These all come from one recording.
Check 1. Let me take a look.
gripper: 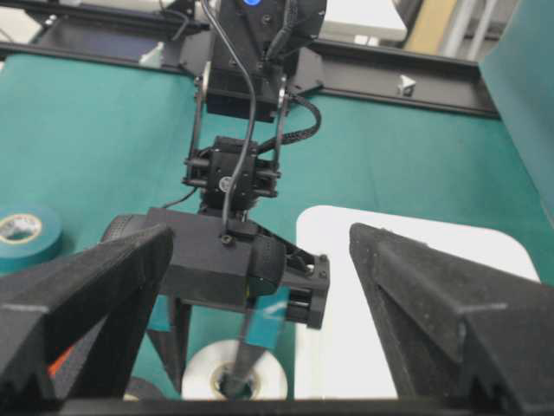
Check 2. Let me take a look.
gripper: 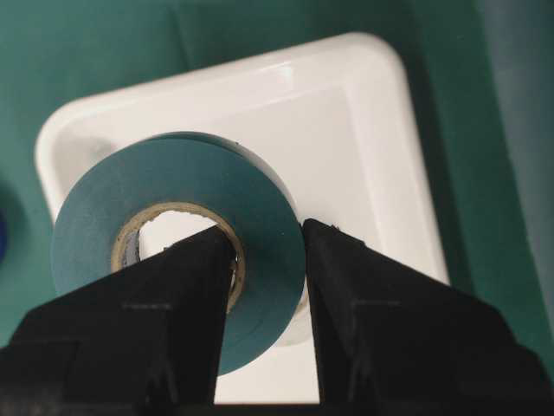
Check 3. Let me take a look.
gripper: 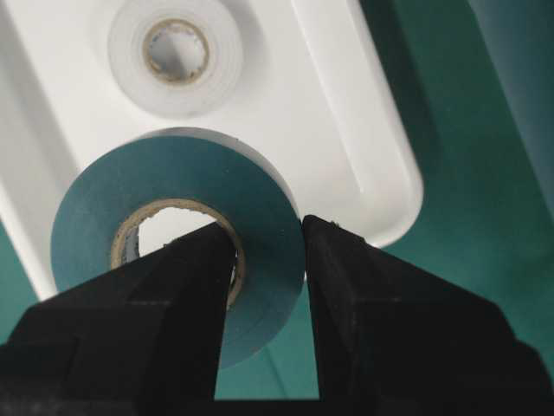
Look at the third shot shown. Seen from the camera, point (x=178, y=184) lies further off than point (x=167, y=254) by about 2.0cm.
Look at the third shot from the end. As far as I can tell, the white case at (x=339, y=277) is 51.8cm from the camera.
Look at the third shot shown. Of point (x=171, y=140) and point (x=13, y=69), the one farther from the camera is point (x=13, y=69).
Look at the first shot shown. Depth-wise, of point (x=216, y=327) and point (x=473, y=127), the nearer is point (x=216, y=327).
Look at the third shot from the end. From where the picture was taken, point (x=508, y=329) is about 8.0cm away.
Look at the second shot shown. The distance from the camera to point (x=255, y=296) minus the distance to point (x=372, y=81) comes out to -20.6cm.
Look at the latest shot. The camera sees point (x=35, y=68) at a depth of 33.0cm.
